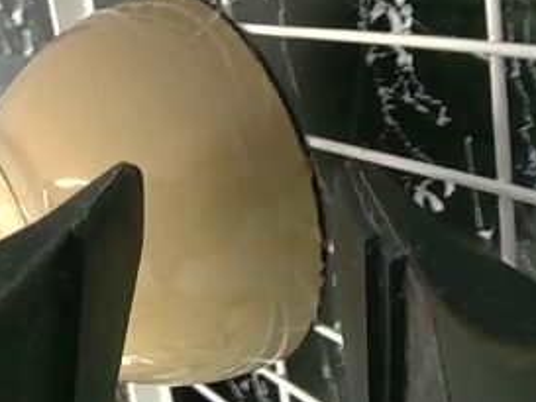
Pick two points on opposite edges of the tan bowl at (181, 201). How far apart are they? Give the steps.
Physical size ≈ 9.8 cm
Edge pixels: (27, 62), (312, 324)
Apparent size = sqrt((312 - 27)^2 + (324 - 62)^2) = 387 px
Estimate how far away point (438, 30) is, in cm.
20.5
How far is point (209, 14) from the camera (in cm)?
19.2
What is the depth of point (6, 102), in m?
0.198
